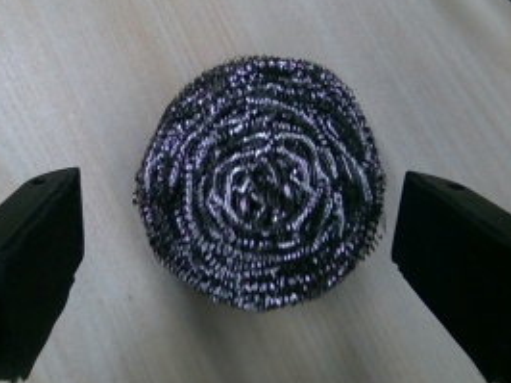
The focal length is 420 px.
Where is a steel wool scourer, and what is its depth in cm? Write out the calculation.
Position in the image: (260, 181)
Edge pixels: (216, 68), (302, 301)
Apparent size = √((302 - 216)² + (301 - 68)²) = 248 px
Actual size ≈ 5.8 cm
Depth = focal length × actual size / apparent size = 420 × 5.8 / 248 = 9.8 cm
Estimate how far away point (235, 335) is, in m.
0.13
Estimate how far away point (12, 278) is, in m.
0.07
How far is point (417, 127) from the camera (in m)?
0.13
